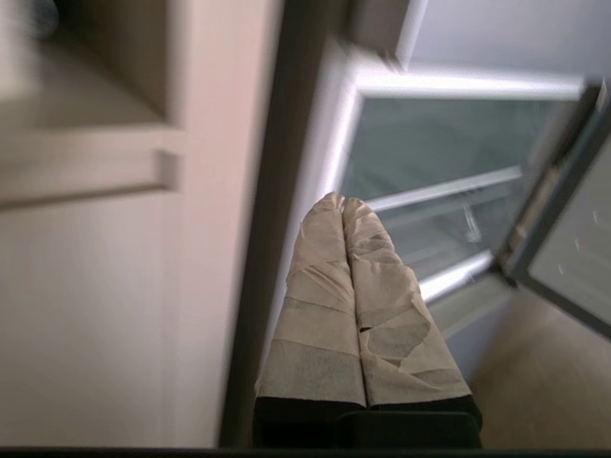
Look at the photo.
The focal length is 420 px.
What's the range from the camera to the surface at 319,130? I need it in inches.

11.9 in

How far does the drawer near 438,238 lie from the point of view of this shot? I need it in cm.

64.9 cm

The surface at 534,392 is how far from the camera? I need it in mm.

1622 mm

